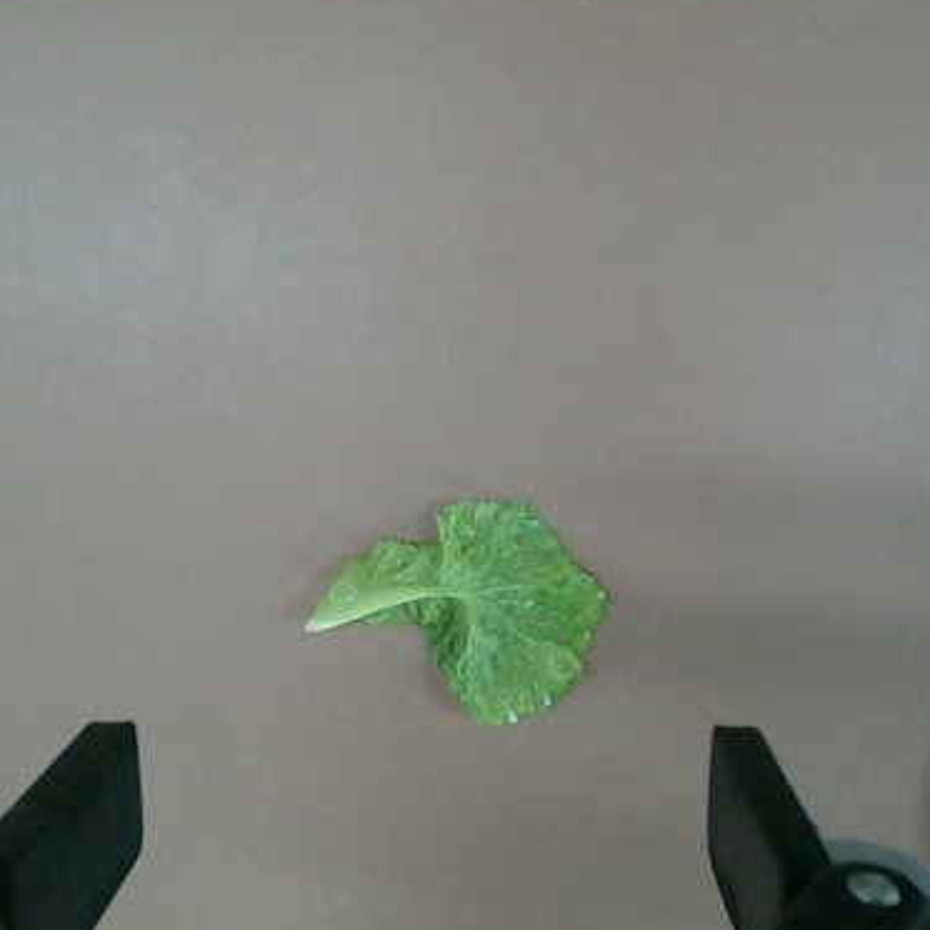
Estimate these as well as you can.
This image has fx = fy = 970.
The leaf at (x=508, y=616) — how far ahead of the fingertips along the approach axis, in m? 0.401 m
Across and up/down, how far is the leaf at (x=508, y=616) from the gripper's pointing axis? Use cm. 2.3 cm to the right and 9.1 cm down
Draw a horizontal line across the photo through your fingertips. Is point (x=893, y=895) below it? yes
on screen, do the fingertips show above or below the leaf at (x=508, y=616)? below
